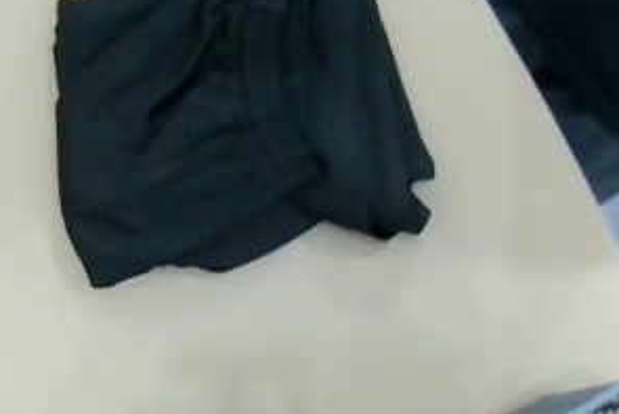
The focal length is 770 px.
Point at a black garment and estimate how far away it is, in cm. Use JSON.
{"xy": [231, 101], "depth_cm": 48.5}
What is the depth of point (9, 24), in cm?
52.9
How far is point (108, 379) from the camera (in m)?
0.499
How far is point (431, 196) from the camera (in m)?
0.526
